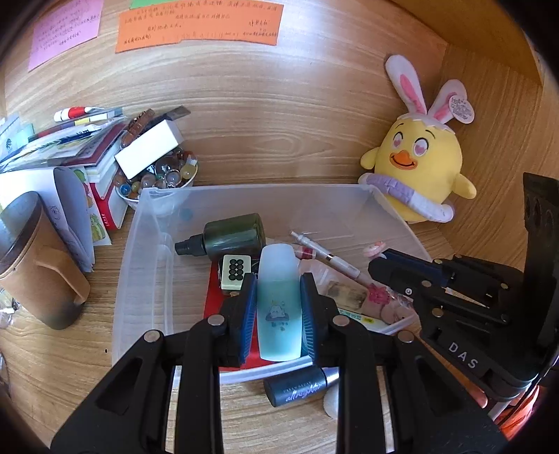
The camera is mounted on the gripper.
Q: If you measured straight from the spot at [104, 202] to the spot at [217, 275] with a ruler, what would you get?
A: 15.5 cm or so.
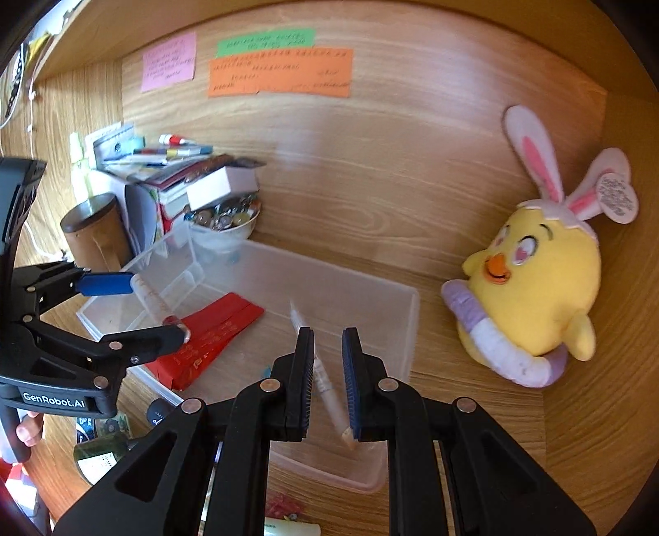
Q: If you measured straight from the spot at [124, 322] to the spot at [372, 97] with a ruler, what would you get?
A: 36.3 cm or so.
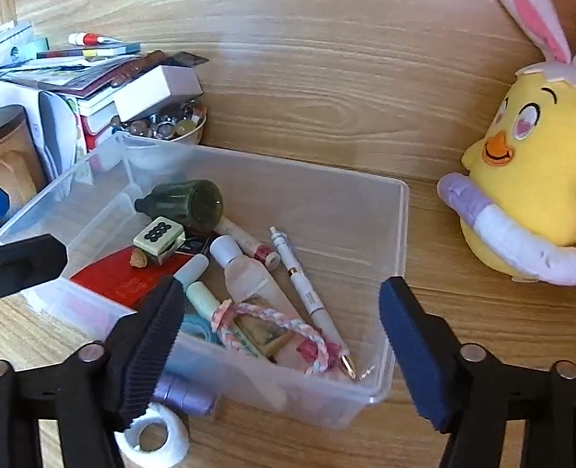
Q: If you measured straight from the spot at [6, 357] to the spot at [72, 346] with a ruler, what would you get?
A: 6.4 cm or so.
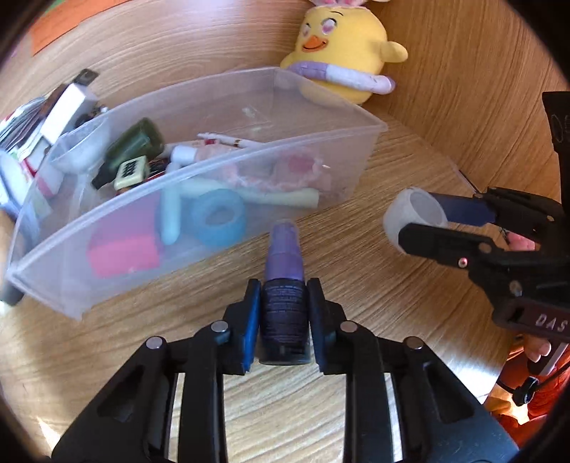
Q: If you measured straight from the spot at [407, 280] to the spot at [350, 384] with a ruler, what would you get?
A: 11.2 cm or so.
